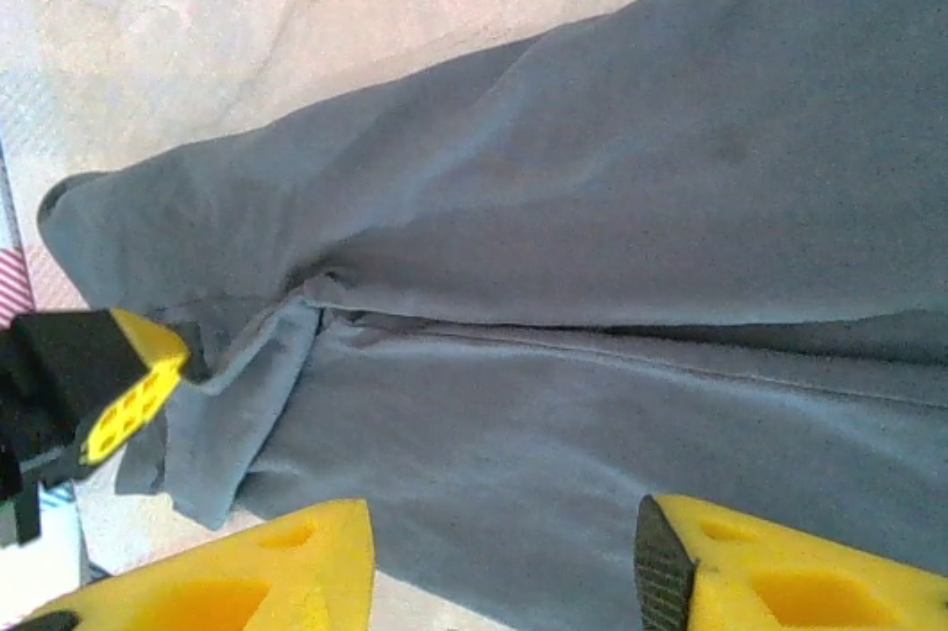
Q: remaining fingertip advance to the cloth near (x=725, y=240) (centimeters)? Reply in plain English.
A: About 12.4 centimetres along the axis.
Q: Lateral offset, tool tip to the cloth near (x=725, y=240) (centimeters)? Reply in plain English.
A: 6.7 centimetres right, approximately.
